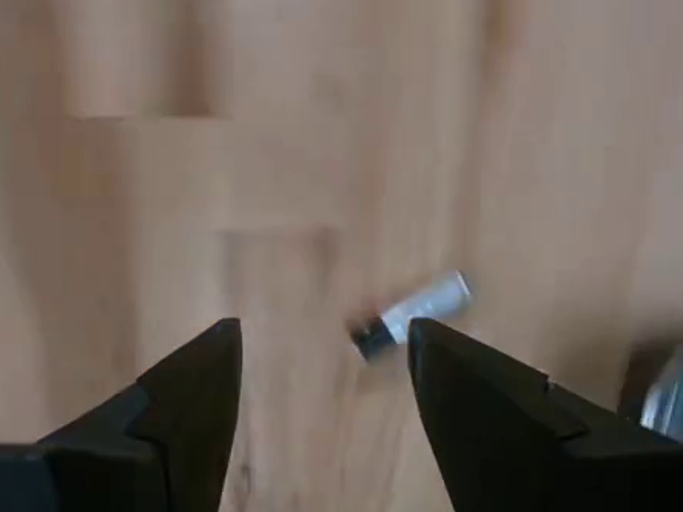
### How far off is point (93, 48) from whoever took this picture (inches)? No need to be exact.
Approximately 6 inches.

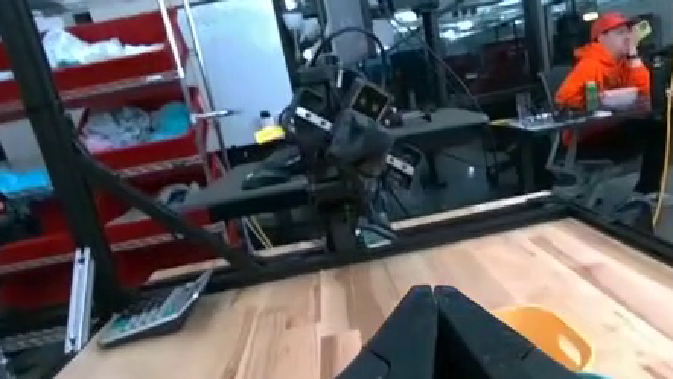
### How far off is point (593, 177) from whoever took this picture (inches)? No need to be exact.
Approximately 126 inches.

